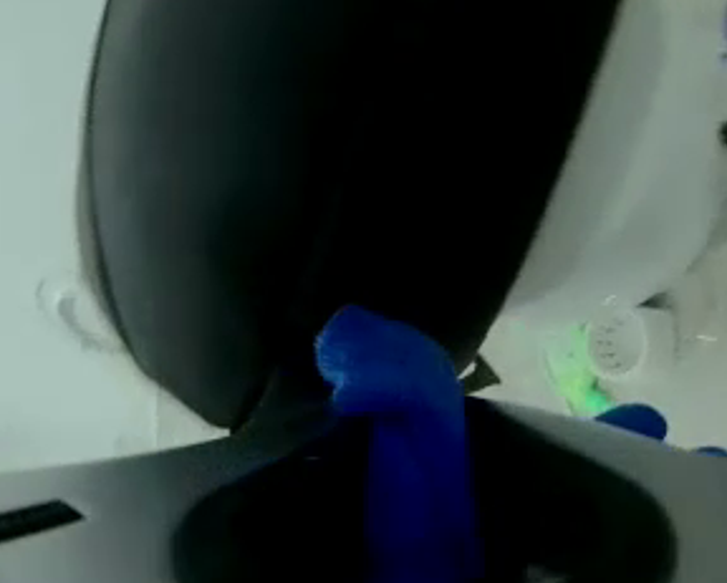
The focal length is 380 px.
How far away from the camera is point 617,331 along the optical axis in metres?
0.453

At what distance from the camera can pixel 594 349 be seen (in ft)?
1.565

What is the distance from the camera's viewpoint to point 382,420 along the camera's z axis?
9.6cm

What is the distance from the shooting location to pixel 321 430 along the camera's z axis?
0.288 ft

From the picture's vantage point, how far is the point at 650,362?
416mm

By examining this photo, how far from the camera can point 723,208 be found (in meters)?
0.405

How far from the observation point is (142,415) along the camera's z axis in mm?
1818

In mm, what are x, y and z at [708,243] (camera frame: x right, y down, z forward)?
(507, -51, 426)

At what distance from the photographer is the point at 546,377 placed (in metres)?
0.594

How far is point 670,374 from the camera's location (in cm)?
42.3
